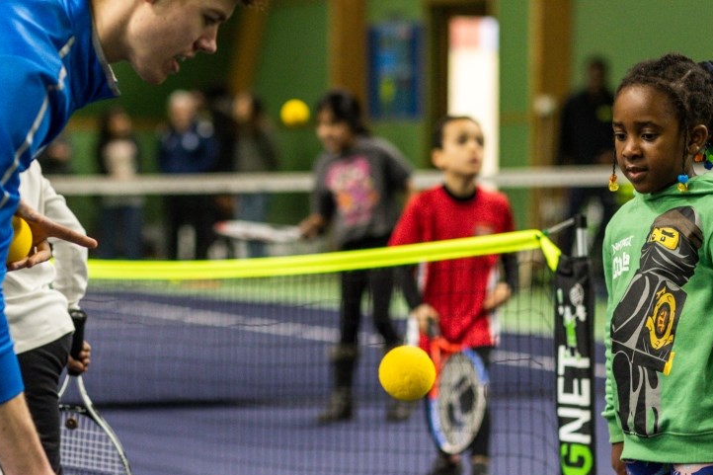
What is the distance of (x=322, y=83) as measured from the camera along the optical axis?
21.0m

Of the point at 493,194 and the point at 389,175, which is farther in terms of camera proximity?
the point at 389,175

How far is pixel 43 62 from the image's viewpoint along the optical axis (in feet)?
8.33

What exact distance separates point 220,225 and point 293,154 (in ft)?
19.0

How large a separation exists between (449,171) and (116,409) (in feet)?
9.88

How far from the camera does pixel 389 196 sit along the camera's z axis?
9.03m

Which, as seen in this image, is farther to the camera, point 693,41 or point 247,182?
point 693,41

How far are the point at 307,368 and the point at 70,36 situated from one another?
8005 millimetres

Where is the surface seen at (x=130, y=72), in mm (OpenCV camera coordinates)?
(-2952, -2157, 20823)

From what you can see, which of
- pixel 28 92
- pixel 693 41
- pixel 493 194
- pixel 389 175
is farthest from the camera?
pixel 693 41

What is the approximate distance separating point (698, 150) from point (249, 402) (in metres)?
5.88

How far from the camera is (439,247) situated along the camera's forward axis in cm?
540

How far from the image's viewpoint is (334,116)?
8968mm

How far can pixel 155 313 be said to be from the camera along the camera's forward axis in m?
13.3

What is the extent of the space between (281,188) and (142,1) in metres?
10.1

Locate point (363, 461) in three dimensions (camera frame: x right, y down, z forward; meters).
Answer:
(0.04, 1.08, 7.63)

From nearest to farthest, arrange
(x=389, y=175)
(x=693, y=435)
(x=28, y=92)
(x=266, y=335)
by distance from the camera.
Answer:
(x=28, y=92), (x=693, y=435), (x=389, y=175), (x=266, y=335)

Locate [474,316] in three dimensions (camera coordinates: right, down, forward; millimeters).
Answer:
(496, 332, 6693)

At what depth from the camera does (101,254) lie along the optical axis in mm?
17027

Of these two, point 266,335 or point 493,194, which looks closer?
point 493,194

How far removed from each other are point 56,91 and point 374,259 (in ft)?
10.5

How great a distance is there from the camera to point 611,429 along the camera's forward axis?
3.83m

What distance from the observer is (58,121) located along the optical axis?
2646 millimetres
